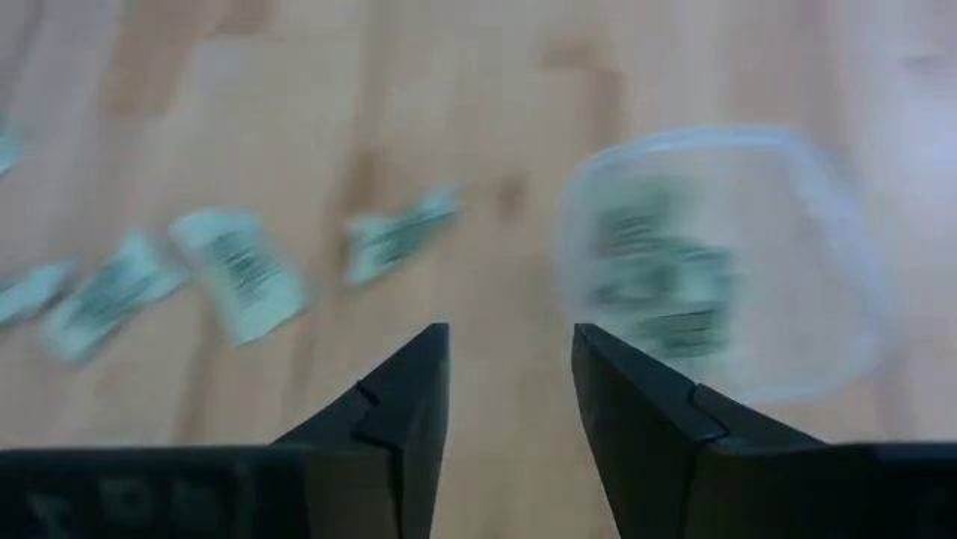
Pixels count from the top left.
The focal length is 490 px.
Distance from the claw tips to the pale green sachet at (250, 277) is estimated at 0.136 meters.
